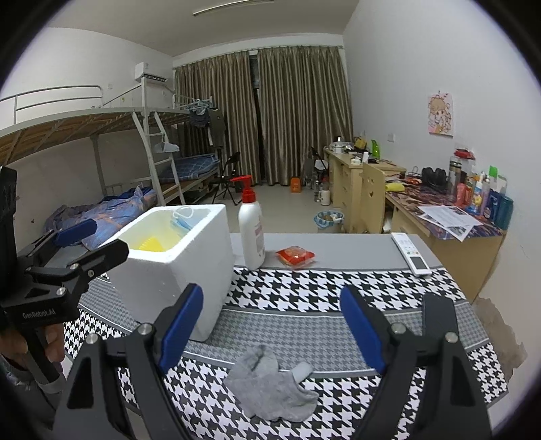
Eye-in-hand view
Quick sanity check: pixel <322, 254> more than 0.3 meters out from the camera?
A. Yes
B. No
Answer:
A.
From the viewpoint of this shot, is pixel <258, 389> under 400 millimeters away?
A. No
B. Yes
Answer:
B.
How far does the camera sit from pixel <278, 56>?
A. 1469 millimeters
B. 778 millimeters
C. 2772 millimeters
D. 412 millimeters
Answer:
C.
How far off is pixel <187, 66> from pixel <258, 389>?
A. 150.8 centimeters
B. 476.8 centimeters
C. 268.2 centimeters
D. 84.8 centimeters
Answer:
B.
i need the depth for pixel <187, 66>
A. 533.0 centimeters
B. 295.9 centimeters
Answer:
B.
